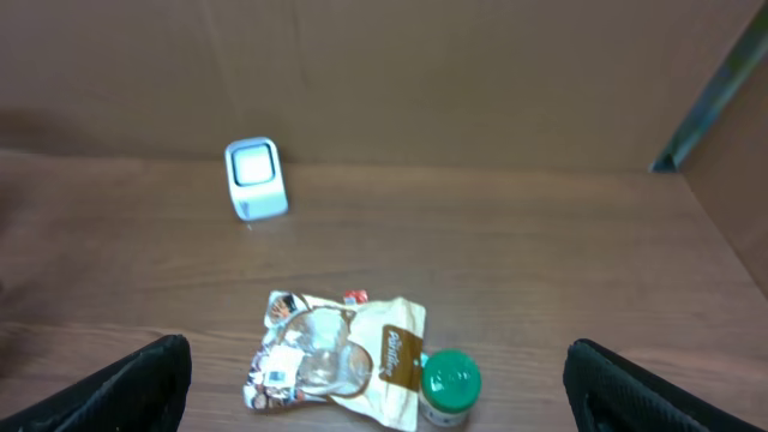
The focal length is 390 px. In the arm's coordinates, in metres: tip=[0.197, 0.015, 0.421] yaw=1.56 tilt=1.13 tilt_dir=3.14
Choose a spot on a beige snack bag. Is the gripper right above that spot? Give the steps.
Beige snack bag: at (340, 353)
Spot straight below the gripper: below the picture
Offset right in the picture ≈ -0.057 m
Offset up in the picture ≈ 0.150 m
Picture right, in the arm's axes = (cos(yaw), sin(yaw)) = (cos(1.56), sin(1.56)) = (0.011, 1.000)
Picture up, in the arm's axes = (-sin(yaw), cos(yaw)) = (-1.000, 0.011)
Move = offset right * picture right + offset up * picture up = -0.057 * (0.011, 1.000) + 0.150 * (-1.000, 0.011) = (-0.151, -0.055) m
New position = tip + move = (0.197, 0.015) + (-0.151, -0.055) = (0.046, -0.040) m
Length of the move = sqrt((-0.151)^2 + (-0.055)^2) = 0.161 m
Lined up (within 0.02 m)? 0.161 >= 0.02, so no
